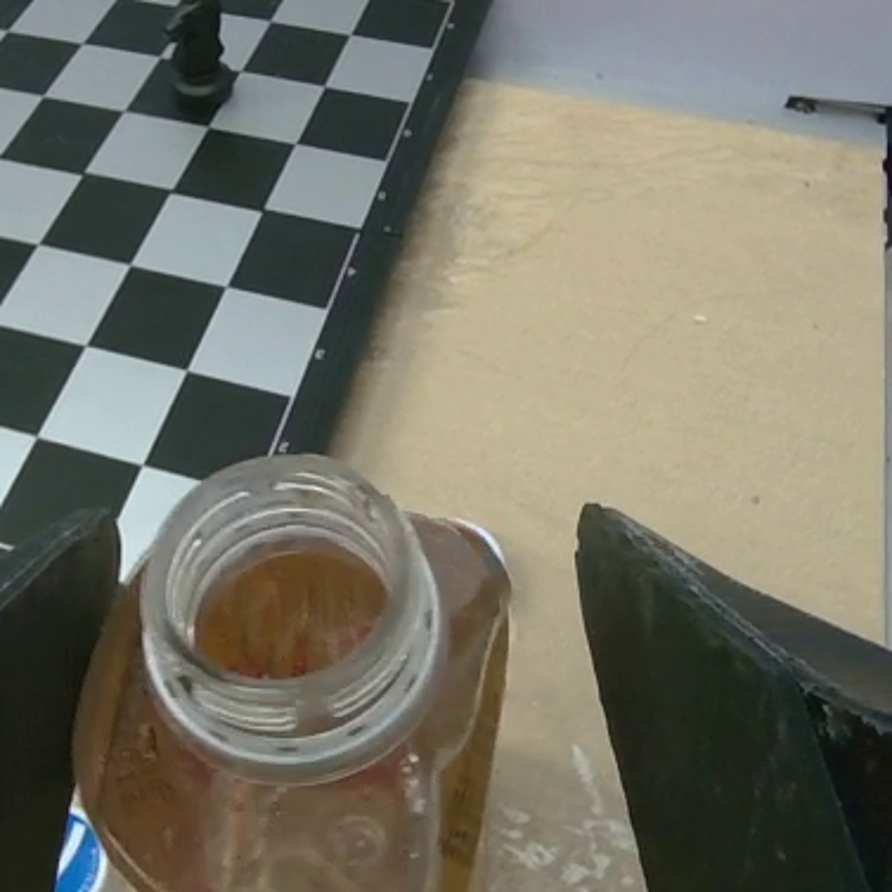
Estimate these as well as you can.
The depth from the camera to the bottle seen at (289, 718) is 8.9 centimetres.
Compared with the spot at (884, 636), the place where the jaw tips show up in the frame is higher.
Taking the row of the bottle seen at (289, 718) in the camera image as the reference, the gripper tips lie above it.
